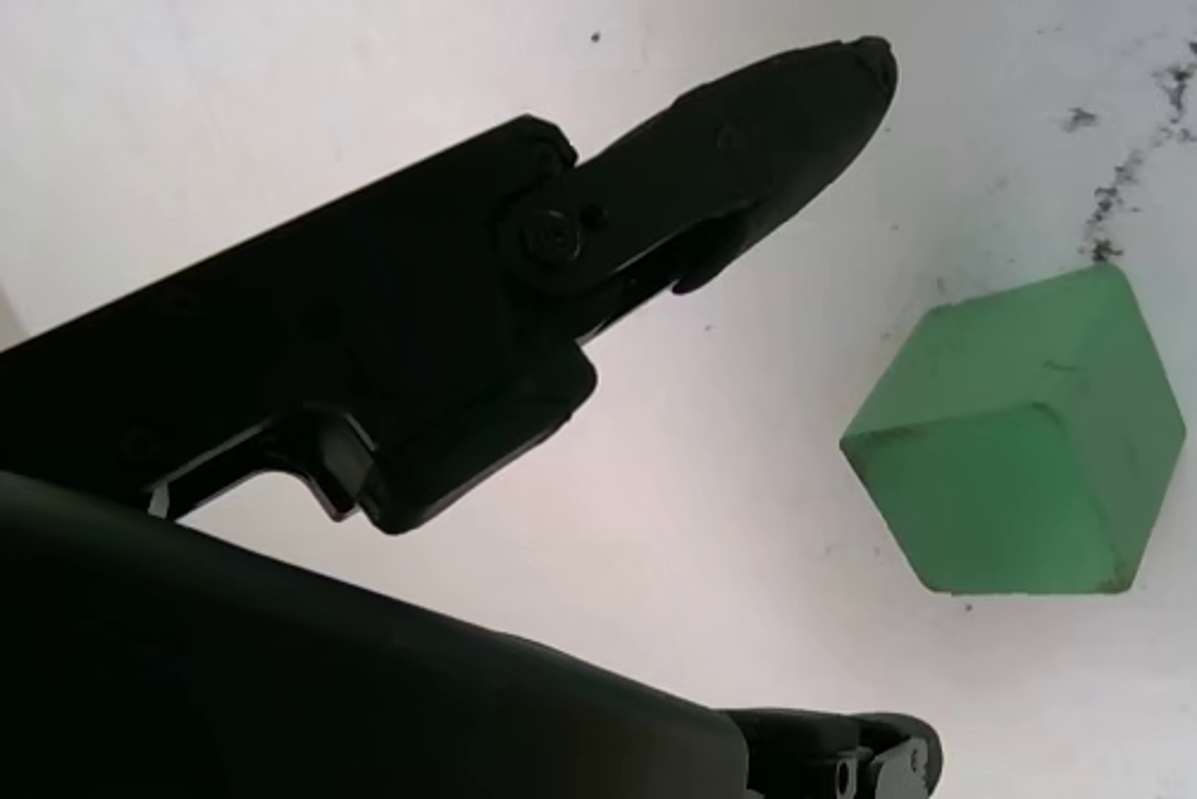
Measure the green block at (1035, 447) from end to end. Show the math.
Physical span ≈ 6.9 cm
Opposite edges: (868, 494), (1178, 408)
Span in pixels = sqrt((1178 - 868)^2 + (494 - 408)^2) = 322 px
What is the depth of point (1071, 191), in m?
0.187
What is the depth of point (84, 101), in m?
0.396
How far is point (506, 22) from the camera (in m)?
0.237
